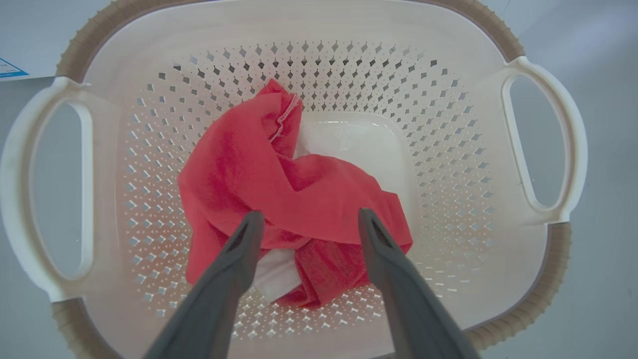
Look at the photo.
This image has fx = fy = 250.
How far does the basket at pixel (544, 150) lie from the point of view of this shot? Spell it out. thirty-three centimetres
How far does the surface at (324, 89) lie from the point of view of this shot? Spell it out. twenty-four centimetres
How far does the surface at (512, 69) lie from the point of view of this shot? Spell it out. fourteen centimetres
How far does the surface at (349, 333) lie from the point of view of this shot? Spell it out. fifteen centimetres
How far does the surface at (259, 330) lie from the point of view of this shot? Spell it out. sixteen centimetres
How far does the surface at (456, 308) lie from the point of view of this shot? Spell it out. fifteen centimetres
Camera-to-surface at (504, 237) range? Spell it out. fifteen centimetres
